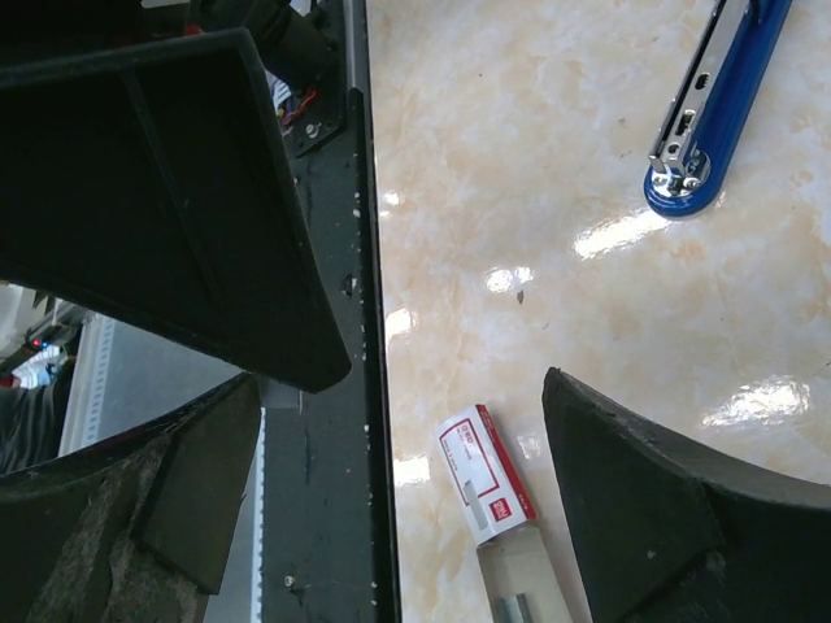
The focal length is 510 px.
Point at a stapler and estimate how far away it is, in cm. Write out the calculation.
Pixel: (721, 104)
Endpoints: (678, 90), (747, 116)
Apparent size = sqrt((747 - 678)^2 + (116 - 90)^2) = 74 px
Actual size ≈ 3.8 cm
Distance = focal length * actual size / apparent size = 510 * 3.8 / 74 = 26.2 cm
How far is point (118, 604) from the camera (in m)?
0.076
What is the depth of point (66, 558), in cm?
6.4
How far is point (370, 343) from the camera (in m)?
0.392
